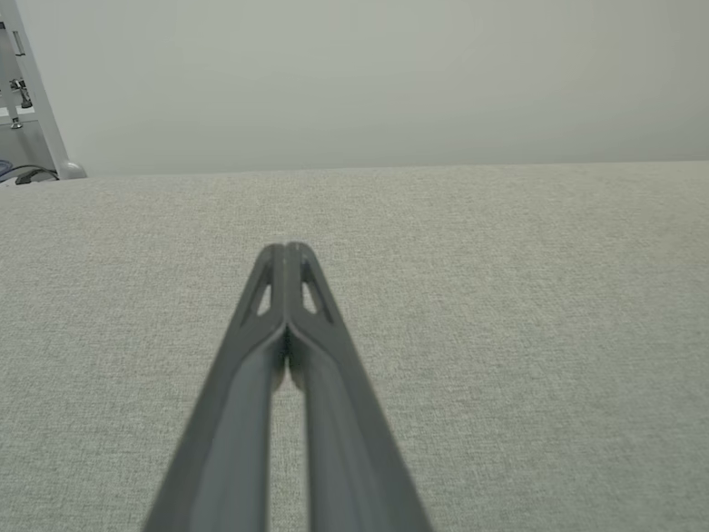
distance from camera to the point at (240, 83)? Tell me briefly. Depth: 23.9 inches.
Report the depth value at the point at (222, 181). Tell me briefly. 17.2 inches, roughly.
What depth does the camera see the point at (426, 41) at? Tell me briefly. 23.4 inches.
